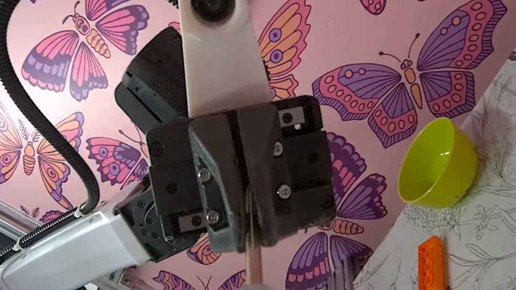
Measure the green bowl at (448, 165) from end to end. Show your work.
True size: about 10.9 cm
Edges: (412, 203), (463, 133)
Apparent size = sqrt((463 - 412)^2 + (203 - 133)^2) = 87 px
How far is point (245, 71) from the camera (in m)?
0.20
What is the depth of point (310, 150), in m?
0.22
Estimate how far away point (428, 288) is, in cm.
42.5
